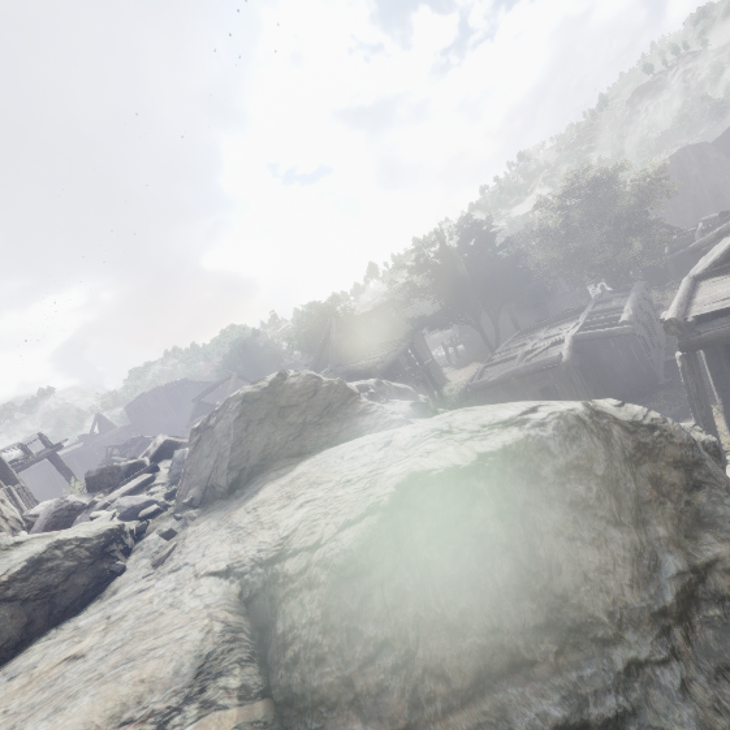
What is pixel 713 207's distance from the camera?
182 ft

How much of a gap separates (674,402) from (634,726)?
701 inches

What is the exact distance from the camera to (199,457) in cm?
307

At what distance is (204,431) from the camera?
3.18 metres

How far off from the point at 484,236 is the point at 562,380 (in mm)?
20544

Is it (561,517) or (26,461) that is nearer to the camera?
(561,517)

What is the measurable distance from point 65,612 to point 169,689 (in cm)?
135

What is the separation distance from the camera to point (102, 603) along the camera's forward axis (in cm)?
204

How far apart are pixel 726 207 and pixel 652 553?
245 ft

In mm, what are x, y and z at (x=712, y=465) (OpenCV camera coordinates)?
(1770, 514, 2040)

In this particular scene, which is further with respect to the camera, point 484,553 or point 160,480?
point 160,480

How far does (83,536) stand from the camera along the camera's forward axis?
232cm

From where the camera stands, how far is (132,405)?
216ft

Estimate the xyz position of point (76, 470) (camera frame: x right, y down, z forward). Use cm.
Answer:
(-3684, 1361, 5430)

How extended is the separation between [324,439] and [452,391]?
30.8m

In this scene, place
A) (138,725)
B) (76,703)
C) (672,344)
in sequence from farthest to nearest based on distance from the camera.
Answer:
1. (672,344)
2. (76,703)
3. (138,725)

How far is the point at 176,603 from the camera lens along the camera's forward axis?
4.93ft

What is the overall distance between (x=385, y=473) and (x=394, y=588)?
46cm

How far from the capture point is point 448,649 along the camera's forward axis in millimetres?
1288

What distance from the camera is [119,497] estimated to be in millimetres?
3624

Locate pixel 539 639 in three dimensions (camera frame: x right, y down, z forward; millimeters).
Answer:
(618, 974, 1424)

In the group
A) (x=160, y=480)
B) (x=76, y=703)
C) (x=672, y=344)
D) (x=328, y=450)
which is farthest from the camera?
(x=672, y=344)

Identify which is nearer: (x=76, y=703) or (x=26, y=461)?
(x=76, y=703)
